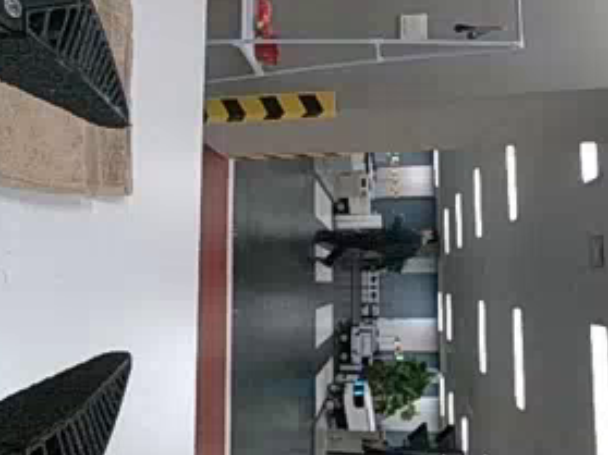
The real-world distance between the surface at column 360, row 279 and the surface at column 351, row 412 is approximately 6.8 m.
The distance between the camera and the surface at column 142, row 136 comes out to 0.5 m.
Relative to the camera, the surface at column 541, row 414 sits at a depth of 5.3 m.
distance from the surface at column 552, row 310 to the surface at column 482, row 40 is roughly 3.7 m
